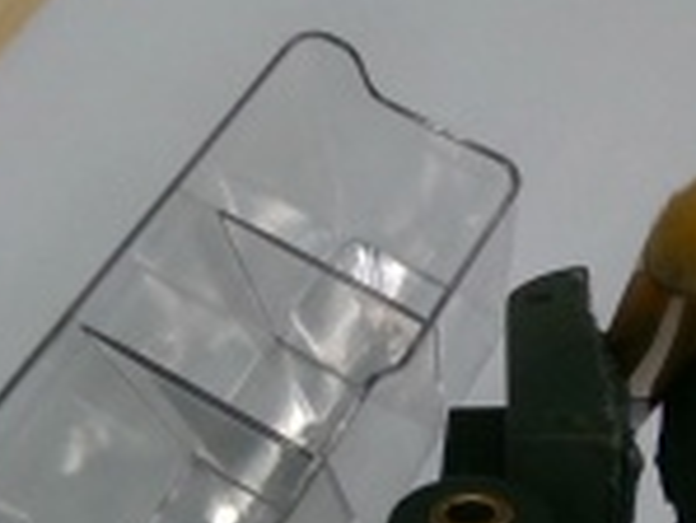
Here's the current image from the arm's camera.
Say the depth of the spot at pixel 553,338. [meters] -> 0.094 m.
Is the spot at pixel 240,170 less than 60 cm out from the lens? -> Yep.
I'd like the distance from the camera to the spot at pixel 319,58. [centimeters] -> 24.3 cm.
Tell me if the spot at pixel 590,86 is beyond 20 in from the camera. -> Nope.
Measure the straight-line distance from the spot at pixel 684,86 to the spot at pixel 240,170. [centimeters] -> 17.8 cm.
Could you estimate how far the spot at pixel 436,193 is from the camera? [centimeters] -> 27.0 cm.
